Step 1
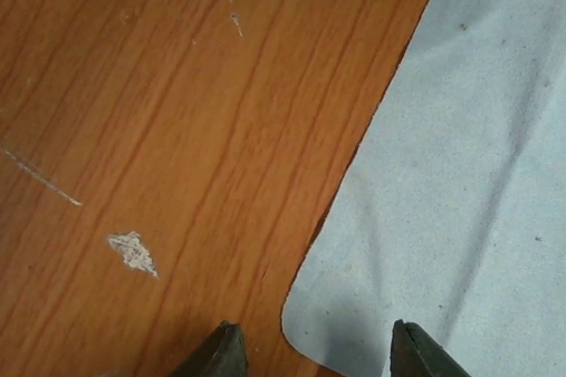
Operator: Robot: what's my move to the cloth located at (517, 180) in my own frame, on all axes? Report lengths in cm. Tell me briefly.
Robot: About 5.3cm to the right, 2.6cm up and 3.6cm forward.
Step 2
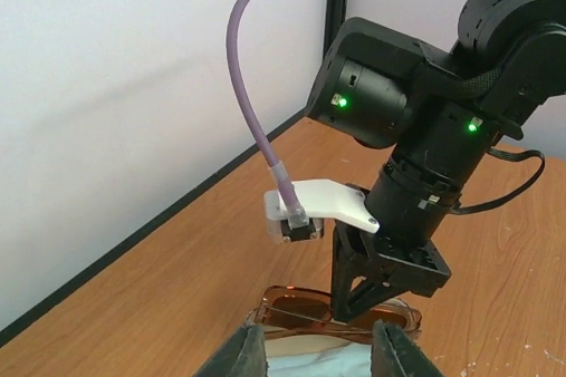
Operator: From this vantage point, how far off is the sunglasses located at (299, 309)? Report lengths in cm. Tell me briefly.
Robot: The camera is 35.5cm from the sunglasses located at (299, 309).
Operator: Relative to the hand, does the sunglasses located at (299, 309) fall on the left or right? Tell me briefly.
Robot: Pretty sure it's left.
